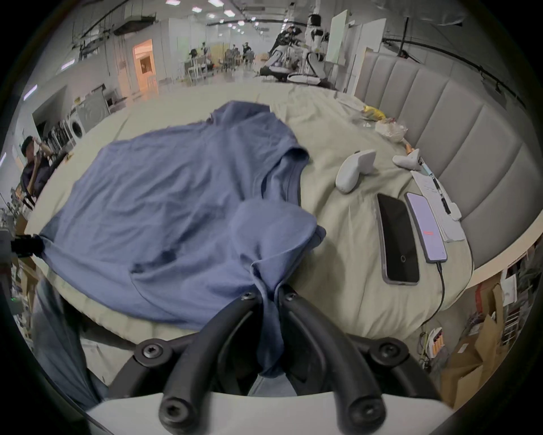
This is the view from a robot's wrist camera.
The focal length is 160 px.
Can you tell how much farther the camera is from the surface at <377, 96> than from the surface at <347, 299>? Report lengths in centimetres. 35.9 cm.
Can you tell how much farther the camera is from the surface at <248, 78> than from the surface at <325, 287>? Report lengths in centimetres. 286.7 cm.
From where this photo was taken, how far away is the surface at <218, 215>? Report lengths in centimetres. 21.2 cm.
Give me the depth of the surface at <343, 236>. Report lengths in centimetres. 21.4 cm.
